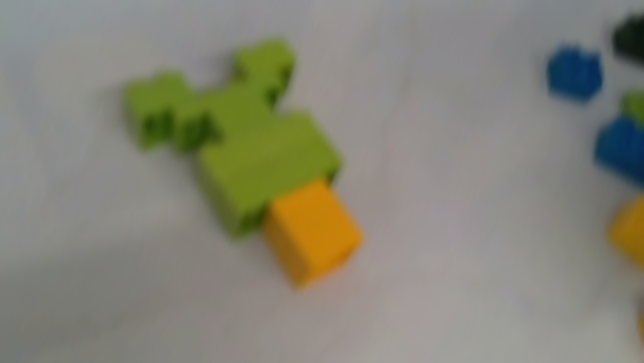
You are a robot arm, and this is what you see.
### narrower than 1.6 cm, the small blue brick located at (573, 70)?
no

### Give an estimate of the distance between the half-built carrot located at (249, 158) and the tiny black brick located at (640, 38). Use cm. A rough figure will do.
~35 cm

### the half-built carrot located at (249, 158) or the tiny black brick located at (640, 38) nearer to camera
the half-built carrot

